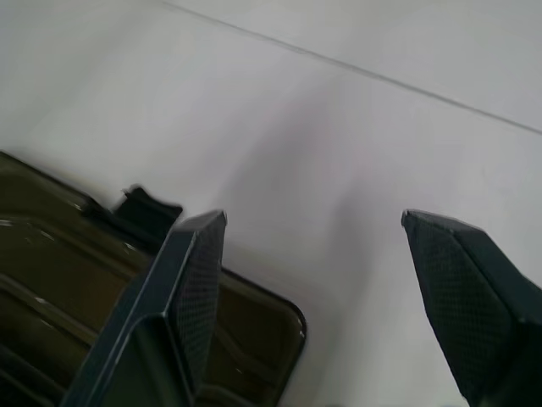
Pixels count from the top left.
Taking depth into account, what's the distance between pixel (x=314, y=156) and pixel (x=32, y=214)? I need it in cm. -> 15.7 cm.
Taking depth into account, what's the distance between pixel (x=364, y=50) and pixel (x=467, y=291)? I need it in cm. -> 20.4 cm.
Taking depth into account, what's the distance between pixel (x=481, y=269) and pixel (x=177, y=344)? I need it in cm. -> 5.9 cm.
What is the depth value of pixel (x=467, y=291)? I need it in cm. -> 6.7 cm.
